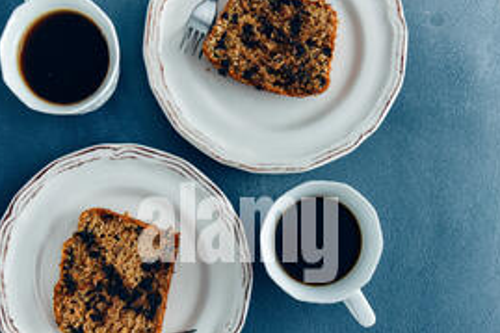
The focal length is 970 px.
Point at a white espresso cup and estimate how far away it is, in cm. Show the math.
Location: (361, 265)
Edge pixels: (296, 186), (368, 326)
Size in pixels = √((368 − 296)² + (326 − 186)²) = 157 px
True size ≈ 11.3 cm
Distance from the camera = focal length × true size / size in pixels = 970 × 11.3 / 157 = 69.8 cm
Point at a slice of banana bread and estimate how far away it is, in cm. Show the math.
Location: (274, 39)
Edge pixels: (214, 23), (331, 56)
Size in pixels = √((331 − 214)² + (56 − 23)²) = 122 px
True size ≈ 9.0 cm
Distance from the camera = focal length × true size / size in pixels = 970 × 9.0 / 122 = 71.6 cm
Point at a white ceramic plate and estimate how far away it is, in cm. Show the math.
Location: (188, 287)
Edge pixels: (6, 213), (240, 328)
Size in pixels = √((240 − 6)² + (328 − 213)²) = 261 px
True size ≈ 19.4 cm
Distance from the camera = focal length × true size / size in pixels = 970 × 19.4 / 261 = 72.1 cm
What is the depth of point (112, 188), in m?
0.727
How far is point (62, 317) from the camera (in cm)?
71.1
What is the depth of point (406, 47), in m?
0.729
